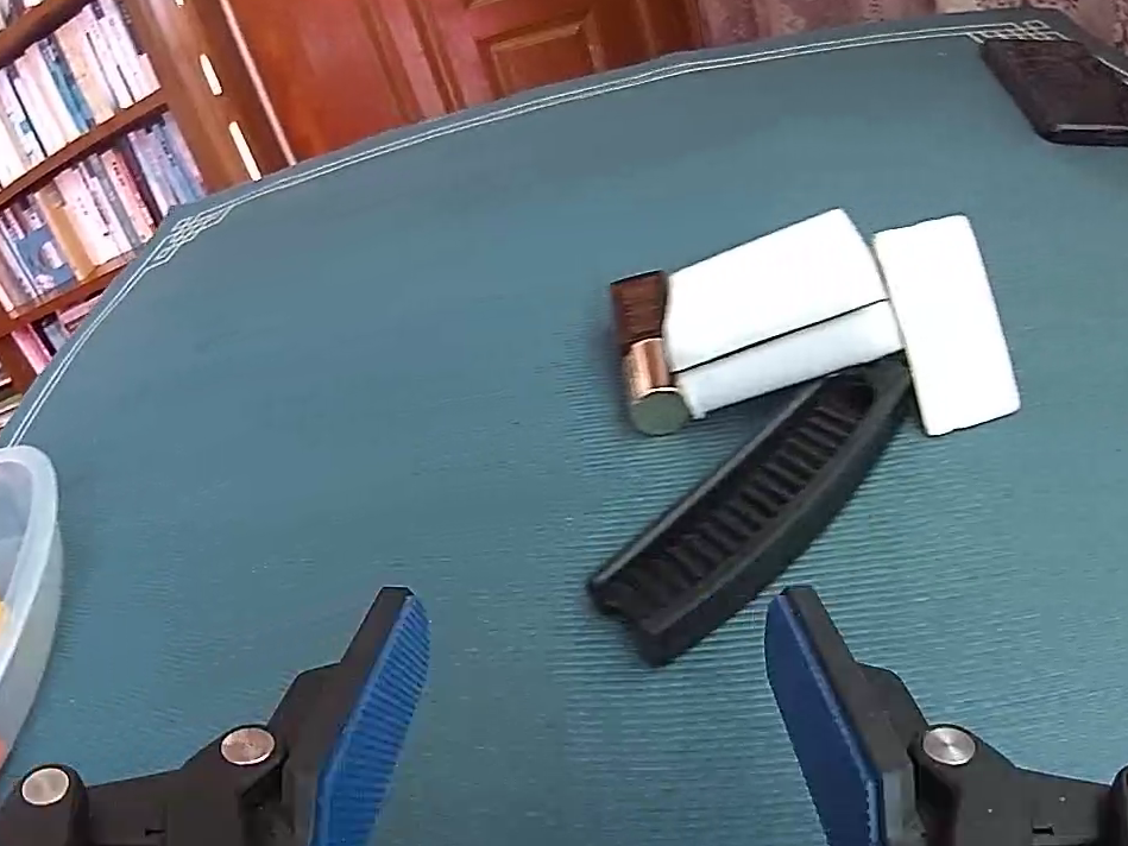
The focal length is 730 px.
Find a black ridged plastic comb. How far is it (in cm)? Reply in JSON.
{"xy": [752, 507], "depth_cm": 17.3}
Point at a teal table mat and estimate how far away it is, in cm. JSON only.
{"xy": [390, 359], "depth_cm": 28.6}
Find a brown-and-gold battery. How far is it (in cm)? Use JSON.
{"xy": [648, 359], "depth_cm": 21.3}
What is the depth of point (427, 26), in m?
1.053
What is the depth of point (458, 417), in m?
0.245
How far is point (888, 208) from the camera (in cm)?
27.0
